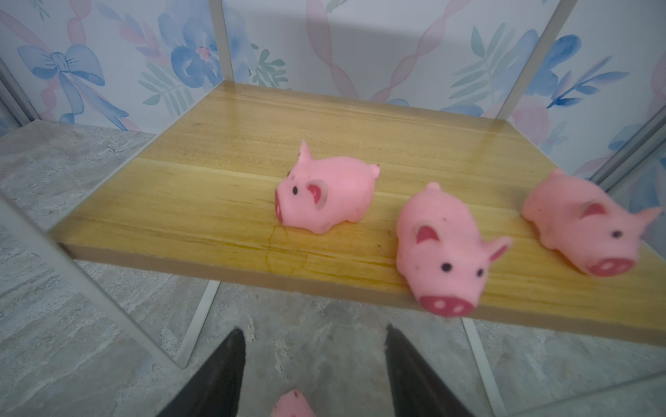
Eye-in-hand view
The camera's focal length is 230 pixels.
The 3D distance between the point at (356, 287) and the point at (451, 152) comes to 14 cm.
The depth of the point at (451, 152) is 18 cm.
The camera depth at the point at (171, 366) is 20 cm.
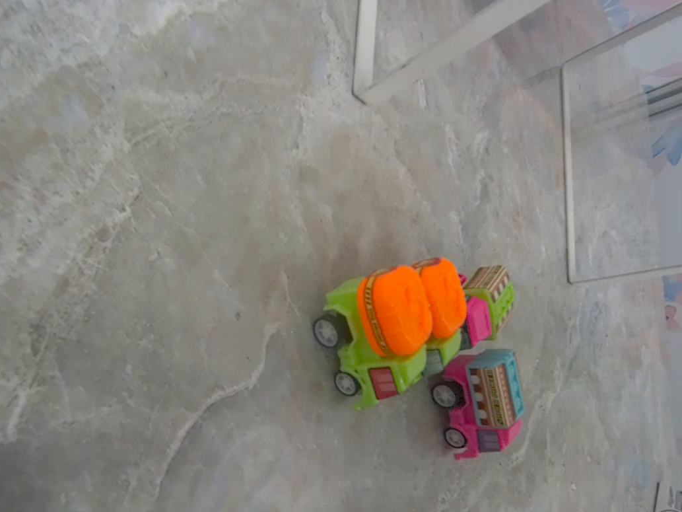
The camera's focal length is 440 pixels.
The 3D distance between the point at (569, 129) and the point at (316, 349) comes to 40 cm.
The depth of the point at (273, 123) is 19 cm.
The camera depth at the point at (569, 129) is 49 cm.
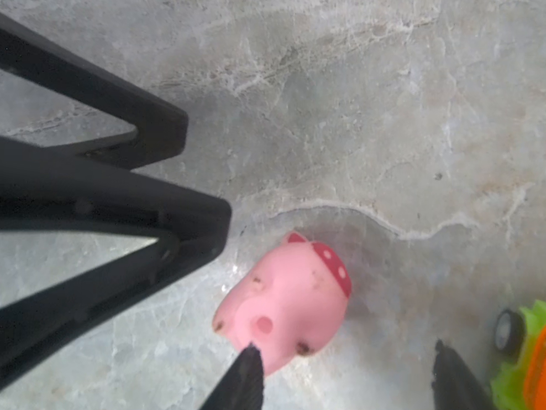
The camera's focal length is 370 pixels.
The 3D distance between the point at (64, 117) and the point at (381, 321) comes to 14 cm.
The depth of the point at (51, 350) is 9 cm.
The camera depth at the point at (98, 366) is 17 cm.
